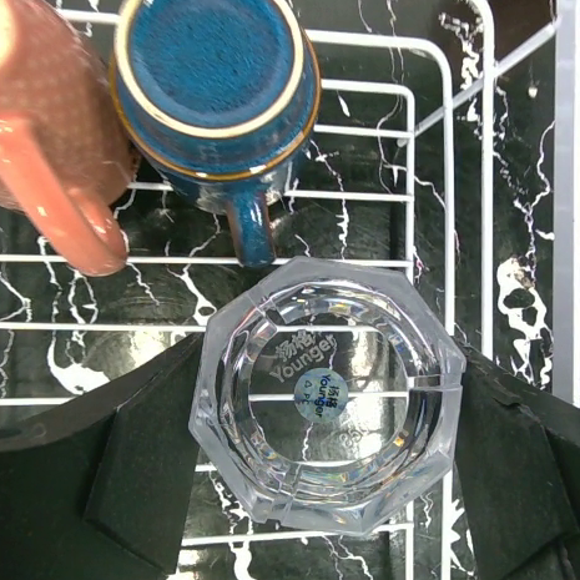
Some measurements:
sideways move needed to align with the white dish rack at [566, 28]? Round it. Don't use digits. right by seven centimetres
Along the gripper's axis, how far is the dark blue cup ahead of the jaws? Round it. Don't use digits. four centimetres
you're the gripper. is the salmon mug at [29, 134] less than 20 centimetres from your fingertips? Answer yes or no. yes
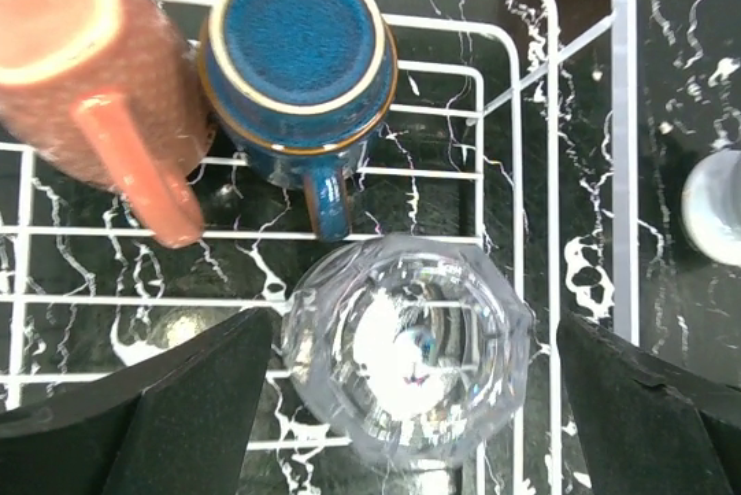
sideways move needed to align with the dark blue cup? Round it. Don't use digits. left by three centimetres
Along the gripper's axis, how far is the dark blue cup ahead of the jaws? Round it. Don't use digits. six centimetres
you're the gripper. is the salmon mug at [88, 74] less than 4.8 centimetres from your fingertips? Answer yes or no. no
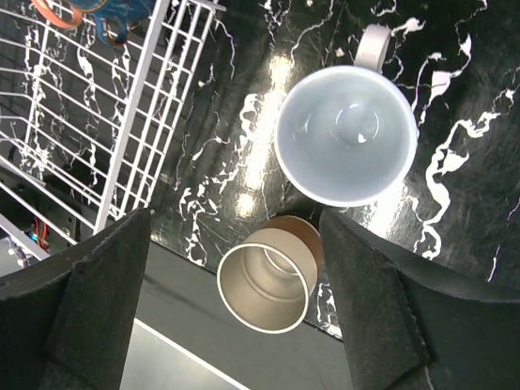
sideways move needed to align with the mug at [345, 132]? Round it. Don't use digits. right by nine centimetres
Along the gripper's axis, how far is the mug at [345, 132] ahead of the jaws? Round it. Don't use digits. thirteen centimetres
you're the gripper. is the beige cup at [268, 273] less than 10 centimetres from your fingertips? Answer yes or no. no
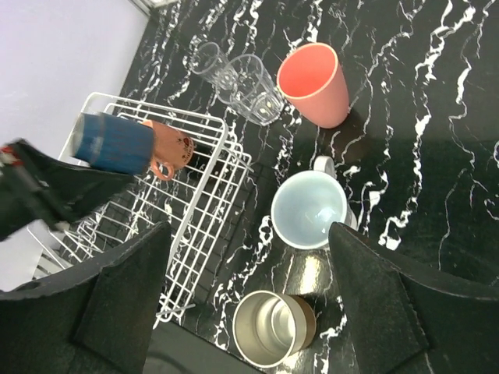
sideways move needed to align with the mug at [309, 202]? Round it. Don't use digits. right by seven centimetres
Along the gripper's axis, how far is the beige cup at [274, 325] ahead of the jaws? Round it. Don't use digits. four centimetres
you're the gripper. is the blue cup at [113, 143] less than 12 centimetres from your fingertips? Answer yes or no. no
